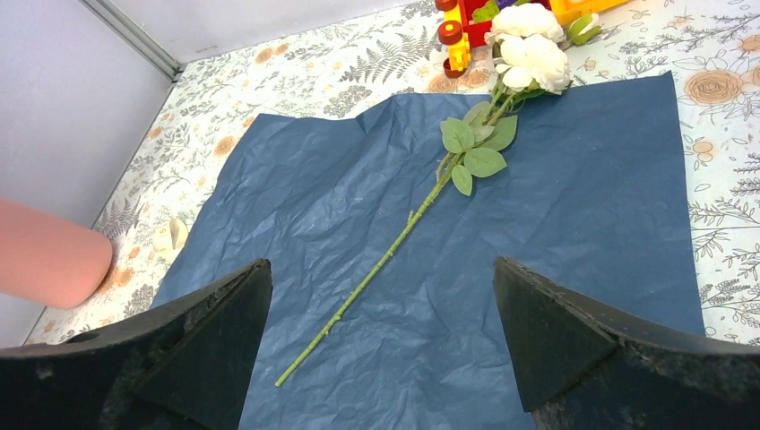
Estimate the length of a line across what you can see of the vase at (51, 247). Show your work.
True span ≈ 12.1 cm
Edges: (37, 302), (60, 217)
Apparent span = sqrt((60 - 37)^2 + (302 - 217)^2) = 88 px
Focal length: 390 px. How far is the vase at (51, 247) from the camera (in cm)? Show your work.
Depth = focal length * true span / apparent span = 390 * 12.1 / 88 = 53.6 cm
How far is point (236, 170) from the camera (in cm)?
52.9
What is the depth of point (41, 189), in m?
0.65
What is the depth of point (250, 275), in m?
0.13
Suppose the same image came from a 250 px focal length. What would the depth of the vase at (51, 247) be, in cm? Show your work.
Depth = focal length * true span / apparent span = 250 * 12.1 / 88 = 34.4 cm
